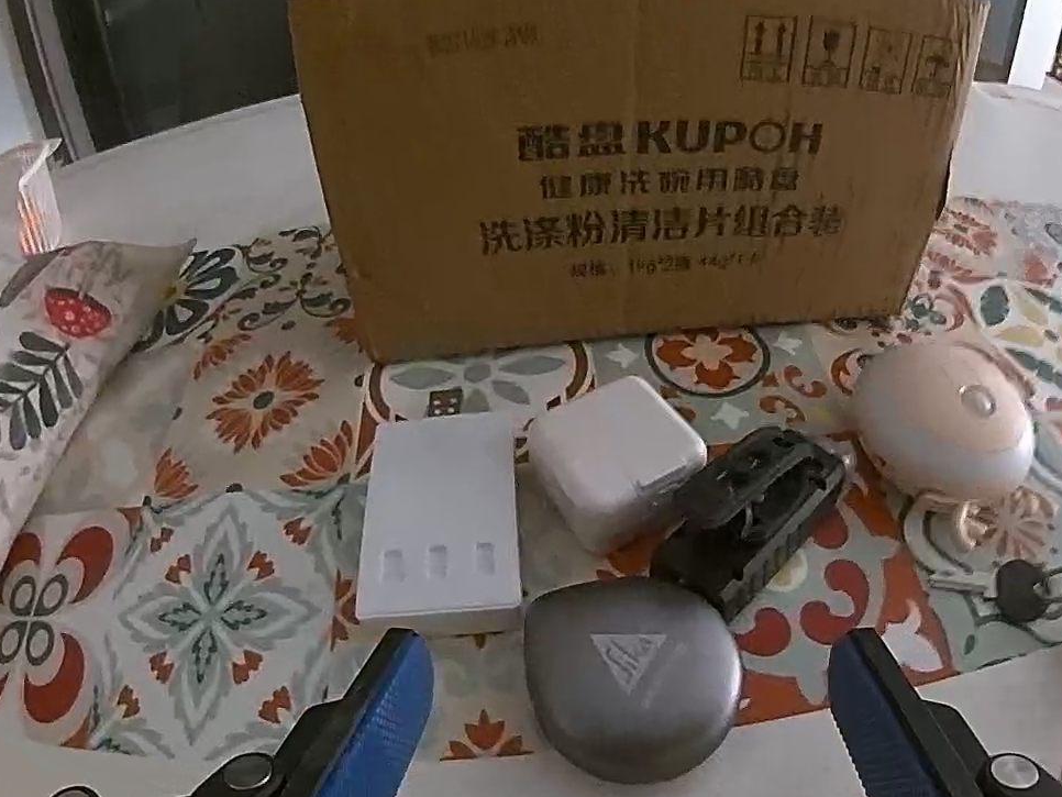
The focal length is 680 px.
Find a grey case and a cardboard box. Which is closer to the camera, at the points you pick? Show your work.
Grey case: pixel (634, 666), depth ~ 15.4 cm
Cardboard box: pixel (567, 135), depth ~ 19.2 cm
Depths: 15.4 < 19.2
Closer to the camera: grey case
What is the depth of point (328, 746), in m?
0.079
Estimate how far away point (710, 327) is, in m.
0.267
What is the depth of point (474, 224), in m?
0.212
